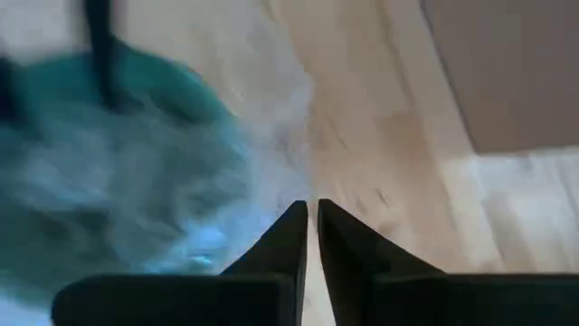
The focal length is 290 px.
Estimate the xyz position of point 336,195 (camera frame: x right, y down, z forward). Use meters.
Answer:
(0.038, 0.025, 0.239)

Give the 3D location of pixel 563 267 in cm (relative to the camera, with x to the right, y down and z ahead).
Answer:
(29.6, 11.1, 31.5)

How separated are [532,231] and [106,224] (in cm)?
38.9

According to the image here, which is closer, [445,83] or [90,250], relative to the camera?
[90,250]

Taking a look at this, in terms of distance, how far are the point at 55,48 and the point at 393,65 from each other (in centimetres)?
26.1

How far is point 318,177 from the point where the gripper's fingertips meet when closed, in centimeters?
12.8

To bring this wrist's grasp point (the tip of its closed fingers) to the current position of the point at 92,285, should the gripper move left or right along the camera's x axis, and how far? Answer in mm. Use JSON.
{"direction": "left", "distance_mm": 33}

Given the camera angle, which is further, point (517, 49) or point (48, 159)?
point (517, 49)

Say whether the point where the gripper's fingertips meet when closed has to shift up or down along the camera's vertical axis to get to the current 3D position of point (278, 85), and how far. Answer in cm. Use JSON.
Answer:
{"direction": "up", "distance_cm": 8.1}

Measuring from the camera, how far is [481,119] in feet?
0.864

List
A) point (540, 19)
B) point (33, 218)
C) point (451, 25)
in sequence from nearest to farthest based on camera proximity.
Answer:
point (33, 218) < point (540, 19) < point (451, 25)

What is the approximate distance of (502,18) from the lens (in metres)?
0.224

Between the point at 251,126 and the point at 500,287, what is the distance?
0.200 meters

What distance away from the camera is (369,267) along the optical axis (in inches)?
2.37

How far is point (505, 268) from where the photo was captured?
0.290m

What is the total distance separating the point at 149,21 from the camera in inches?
8.19

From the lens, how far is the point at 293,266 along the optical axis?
0.060 m

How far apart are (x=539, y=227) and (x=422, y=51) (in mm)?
226

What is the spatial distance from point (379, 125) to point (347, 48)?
2.89 inches

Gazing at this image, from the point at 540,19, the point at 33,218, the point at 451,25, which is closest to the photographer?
the point at 33,218

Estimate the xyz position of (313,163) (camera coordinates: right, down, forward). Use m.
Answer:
(0.019, -0.001, 0.236)

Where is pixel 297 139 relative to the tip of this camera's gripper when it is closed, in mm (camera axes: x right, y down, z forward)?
(-4, -39, 124)

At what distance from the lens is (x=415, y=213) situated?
0.263m

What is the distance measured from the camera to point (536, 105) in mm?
221

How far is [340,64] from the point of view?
10.02 inches

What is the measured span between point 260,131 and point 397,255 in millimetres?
172
